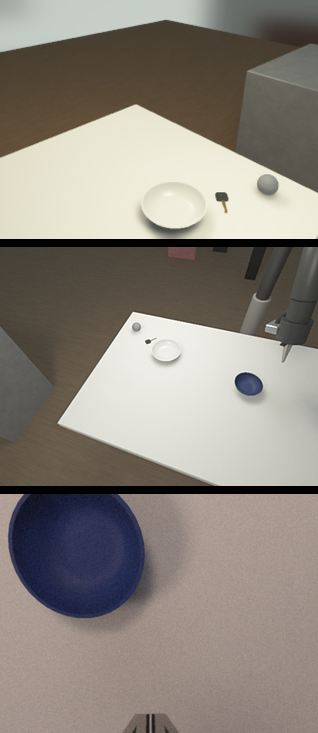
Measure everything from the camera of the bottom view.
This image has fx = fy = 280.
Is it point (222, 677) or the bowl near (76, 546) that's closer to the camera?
the bowl near (76, 546)

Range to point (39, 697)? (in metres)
roughly 0.281 metres

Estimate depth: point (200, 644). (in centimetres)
roughly 24.0 centimetres

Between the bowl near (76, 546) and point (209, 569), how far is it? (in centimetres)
roughly 10.5 centimetres

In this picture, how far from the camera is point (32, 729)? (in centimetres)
roughly 29.7 centimetres

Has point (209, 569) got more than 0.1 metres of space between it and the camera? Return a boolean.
true

